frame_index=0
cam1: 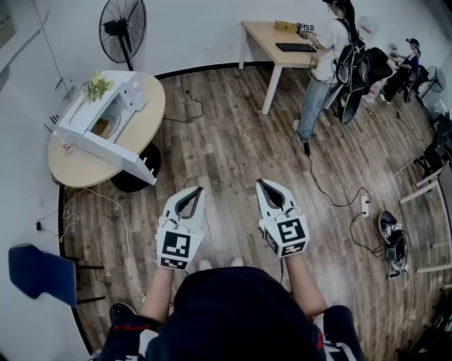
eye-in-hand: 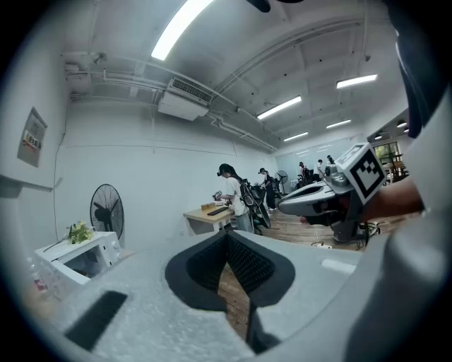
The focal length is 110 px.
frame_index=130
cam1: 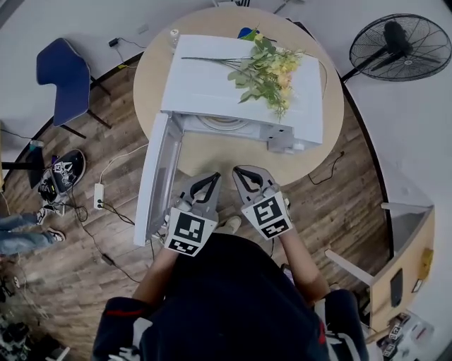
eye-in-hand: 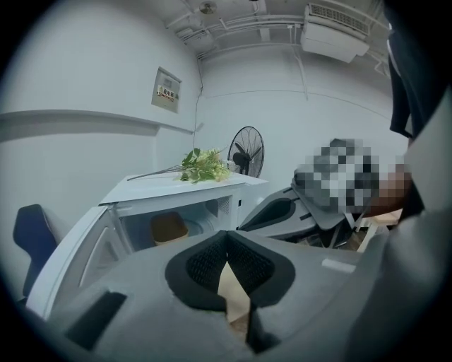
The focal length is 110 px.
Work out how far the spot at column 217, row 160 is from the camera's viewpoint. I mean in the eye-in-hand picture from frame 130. Roughly 33 cm from the viewpoint.
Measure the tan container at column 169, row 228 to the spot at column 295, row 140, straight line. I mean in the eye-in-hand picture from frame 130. Around 174 cm, point to point.
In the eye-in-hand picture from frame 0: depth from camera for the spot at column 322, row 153 Its depth is about 422 cm.
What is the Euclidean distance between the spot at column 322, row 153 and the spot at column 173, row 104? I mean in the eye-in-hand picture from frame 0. Around 645 cm.
